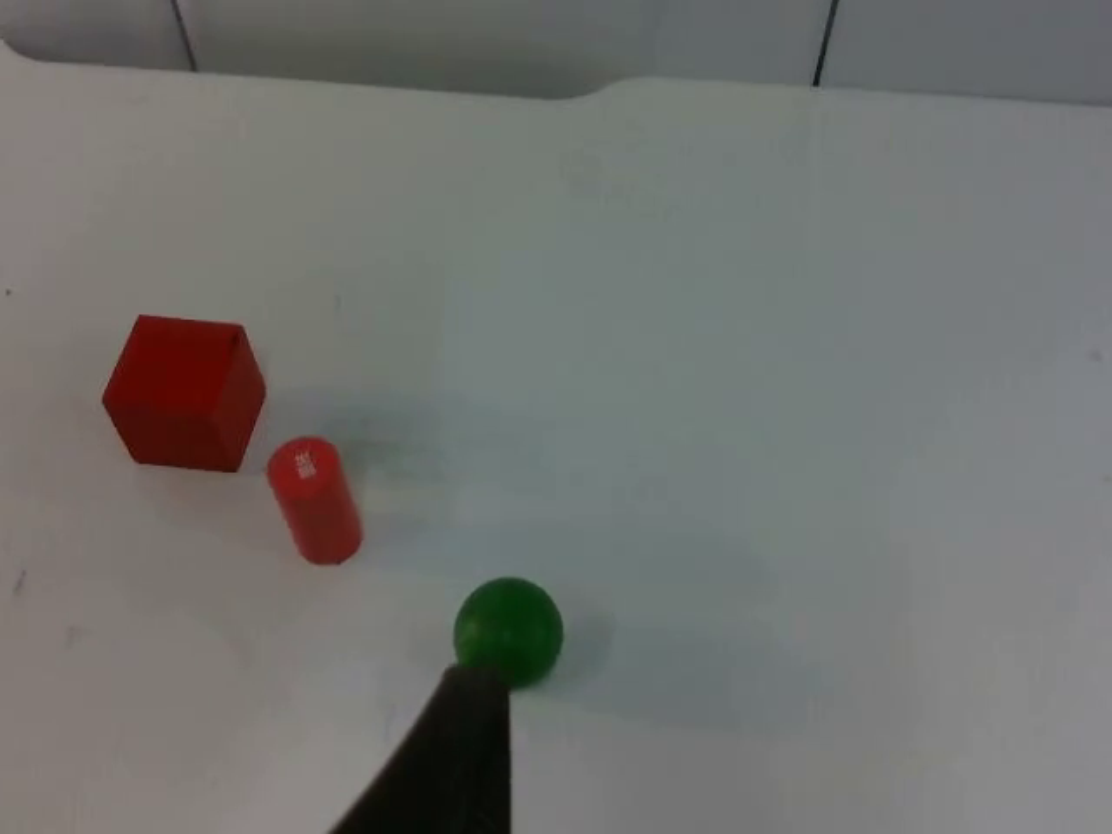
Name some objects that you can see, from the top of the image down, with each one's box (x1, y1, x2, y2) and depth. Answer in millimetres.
1. red cube: [103, 316, 266, 473], 453 mm
2. red cylinder: [268, 436, 363, 565], 418 mm
3. green ball: [453, 577, 563, 688], 410 mm

